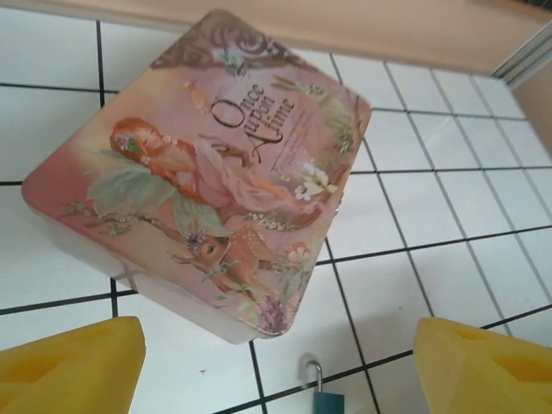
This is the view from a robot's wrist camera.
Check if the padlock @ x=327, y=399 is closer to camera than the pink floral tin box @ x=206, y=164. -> No
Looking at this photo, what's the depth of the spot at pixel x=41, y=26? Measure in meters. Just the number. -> 0.339
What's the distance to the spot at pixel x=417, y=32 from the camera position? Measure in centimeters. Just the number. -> 54.1
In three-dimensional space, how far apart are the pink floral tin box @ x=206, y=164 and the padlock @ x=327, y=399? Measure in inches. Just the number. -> 8.3
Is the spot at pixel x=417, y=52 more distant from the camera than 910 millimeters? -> No
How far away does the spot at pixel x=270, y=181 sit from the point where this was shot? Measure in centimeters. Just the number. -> 25.2
